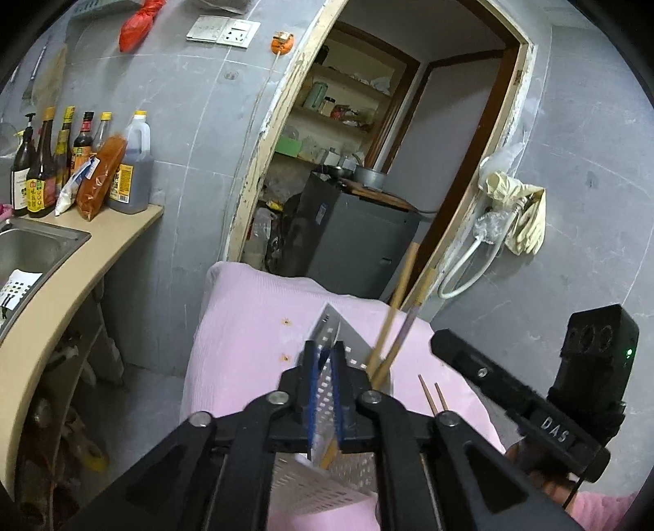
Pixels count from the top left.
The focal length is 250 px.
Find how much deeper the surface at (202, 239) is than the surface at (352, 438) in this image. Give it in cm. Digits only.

56.7

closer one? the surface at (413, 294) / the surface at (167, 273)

surface at (167, 273)

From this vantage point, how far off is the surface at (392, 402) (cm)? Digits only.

7.8

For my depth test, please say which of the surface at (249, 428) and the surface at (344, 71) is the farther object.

surface at (344, 71)

